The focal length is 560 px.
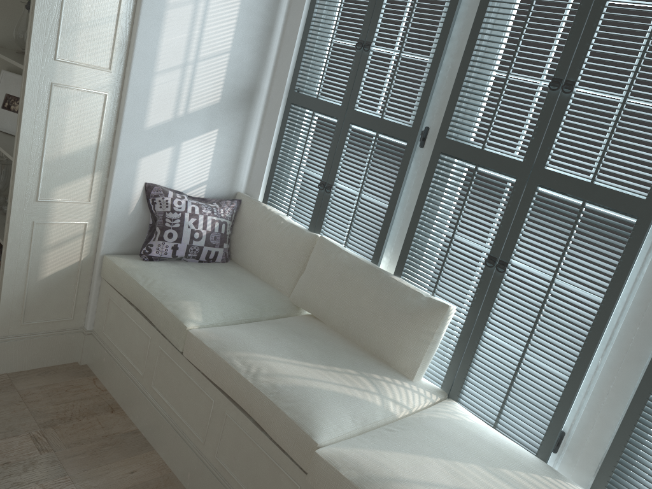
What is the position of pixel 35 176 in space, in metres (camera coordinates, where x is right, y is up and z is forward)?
(-1.25, 0.29, 2.42)

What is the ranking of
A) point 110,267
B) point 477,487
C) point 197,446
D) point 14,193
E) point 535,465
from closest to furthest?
point 477,487 < point 535,465 < point 197,446 < point 14,193 < point 110,267

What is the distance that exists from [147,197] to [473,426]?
1.81 m

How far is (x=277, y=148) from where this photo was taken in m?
2.99

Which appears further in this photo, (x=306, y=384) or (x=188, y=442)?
(x=188, y=442)

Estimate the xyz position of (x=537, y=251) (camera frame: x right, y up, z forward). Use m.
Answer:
(0.76, -0.02, 2.03)

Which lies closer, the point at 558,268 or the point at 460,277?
the point at 558,268

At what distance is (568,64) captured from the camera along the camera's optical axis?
76.4 inches

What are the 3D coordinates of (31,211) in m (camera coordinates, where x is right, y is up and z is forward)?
(-1.29, 0.15, 2.47)

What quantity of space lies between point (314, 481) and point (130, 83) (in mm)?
1846

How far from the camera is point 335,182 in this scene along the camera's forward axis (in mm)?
2717

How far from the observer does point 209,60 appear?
2.74m

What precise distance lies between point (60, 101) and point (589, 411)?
94.2 inches

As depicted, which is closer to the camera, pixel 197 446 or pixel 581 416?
pixel 581 416

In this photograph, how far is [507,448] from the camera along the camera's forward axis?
1.95 m

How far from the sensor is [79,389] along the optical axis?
269cm

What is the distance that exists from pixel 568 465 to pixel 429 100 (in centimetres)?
149

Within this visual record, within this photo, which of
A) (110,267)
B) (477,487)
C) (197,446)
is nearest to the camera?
(477,487)

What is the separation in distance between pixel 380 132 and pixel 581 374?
1276mm

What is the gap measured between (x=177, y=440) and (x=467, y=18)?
6.81 feet

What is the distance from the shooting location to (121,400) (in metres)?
2.64

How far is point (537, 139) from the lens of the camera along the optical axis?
6.63 feet

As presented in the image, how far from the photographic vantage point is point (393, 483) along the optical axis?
163 centimetres
